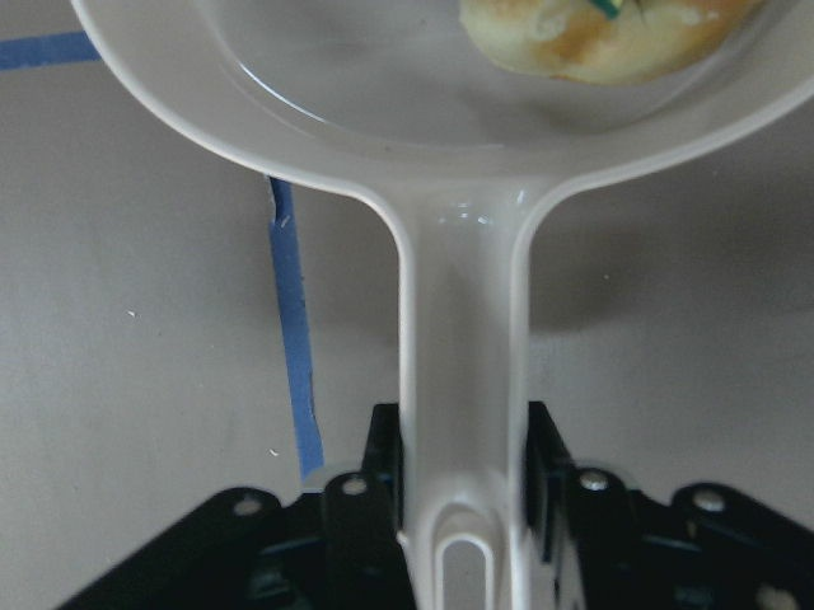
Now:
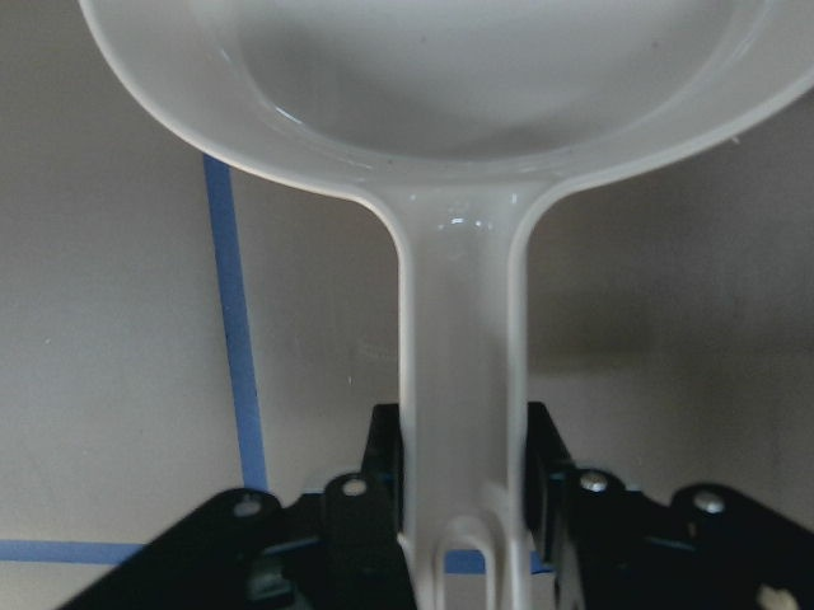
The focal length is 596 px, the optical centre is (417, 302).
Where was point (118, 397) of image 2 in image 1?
out of view
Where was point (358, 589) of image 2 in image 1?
on the gripper
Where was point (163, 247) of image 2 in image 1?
out of view
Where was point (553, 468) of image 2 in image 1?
on the gripper
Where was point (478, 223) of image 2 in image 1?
moved
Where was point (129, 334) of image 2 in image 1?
out of view
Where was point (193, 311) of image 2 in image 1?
out of view
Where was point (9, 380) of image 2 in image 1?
out of view
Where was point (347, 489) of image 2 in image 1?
on the gripper
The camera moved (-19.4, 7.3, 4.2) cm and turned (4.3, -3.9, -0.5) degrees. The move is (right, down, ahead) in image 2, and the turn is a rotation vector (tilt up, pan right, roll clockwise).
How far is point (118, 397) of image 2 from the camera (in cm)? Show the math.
Match in image 1: out of view, so can't triangulate
Depth by eye ≈ 23.3 cm
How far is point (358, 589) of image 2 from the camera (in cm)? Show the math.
Match in image 1: it moves with the camera, so can't triangulate
Depth by eye ≈ 8.3 cm
